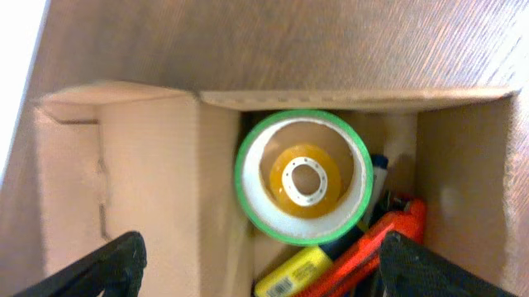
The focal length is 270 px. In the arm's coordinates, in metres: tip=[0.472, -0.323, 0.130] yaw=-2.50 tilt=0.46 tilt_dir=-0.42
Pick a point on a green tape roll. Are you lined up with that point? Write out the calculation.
Green tape roll: pixel (291, 229)
Where the gripper would land: (299, 183)
Offset right in the image ≈ -0.003 m
Offset up in the image ≈ -0.029 m
Image right, in the arm's axes = (cos(yaw), sin(yaw)) = (cos(-2.50), sin(-2.50)) = (-0.801, -0.598)
Image up, in the arm's axes = (-sin(yaw), cos(yaw)) = (0.598, -0.801)
Move = offset right · image right + offset up · image up = -0.003 · (-0.801, -0.598) + (-0.029) · (0.598, -0.801) = (-0.015, 0.025) m
Target = tip + move = (0.472, -0.323) + (-0.015, 0.025) = (0.457, -0.298) m
Distance to move = √((-0.015)² + 0.025²) = 0.029 m
Lined up (within 0.02 m)? 0.029 ≥ 0.02, so no
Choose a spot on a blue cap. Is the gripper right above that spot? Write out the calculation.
Blue cap: pixel (378, 159)
Where the gripper would land: (299, 183)
Offset right in the image ≈ 0.059 m
Offset up in the image ≈ 0.020 m
Image right, in the arm's axes = (cos(yaw), sin(yaw)) = (cos(-2.50), sin(-2.50)) = (-0.801, -0.598)
Image up, in the arm's axes = (-sin(yaw), cos(yaw)) = (0.598, -0.801)
Move = offset right · image right + offset up · image up = 0.059 · (-0.801, -0.598) + 0.020 · (0.598, -0.801) = (-0.035, -0.051) m
Target = tip + move = (0.472, -0.323) + (-0.035, -0.051) = (0.437, -0.374) m
Distance to move = √((-0.035)² + (-0.051)²) = 0.062 m
Lined up (within 0.02 m)? 0.062 ≥ 0.02, so no
